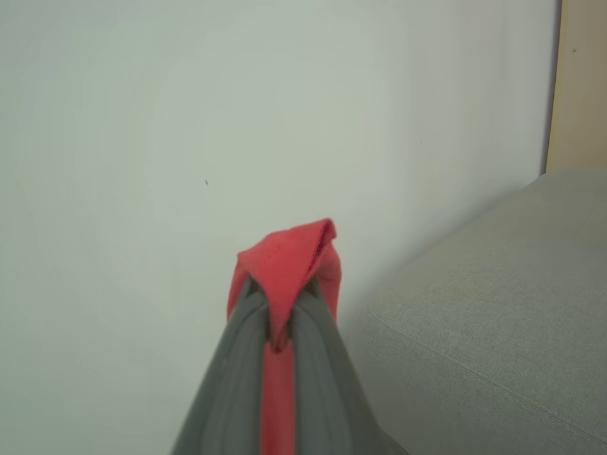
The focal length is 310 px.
Tell me how far into the scene pixel (x=32, y=311) sits, measured from the camera. Reply in plain English.
It's 348 mm away.

Tell me how far into the scene pixel (x=205, y=177) sits, measured from the camera. Reply in plain English.
It's 466 mm away.

Tell me how far into the scene pixel (x=399, y=373) sits, measured from the camera. Reply in plain English.
It's 491 mm away.

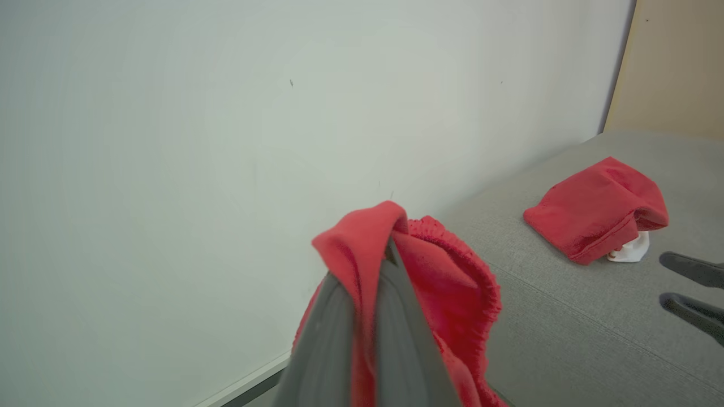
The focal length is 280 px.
Tell me how far into the scene pixel (x=562, y=24) sits, measured from the camera. Reply in plain English.
It's 762 mm away.

Tell me how far into the scene pixel (x=107, y=102) sits, measured from the camera. Reply in plain English.
It's 295 mm away.

Tell me how far into the scene pixel (x=477, y=136) sits, measured from the camera. Reply in plain English.
It's 724 mm away.

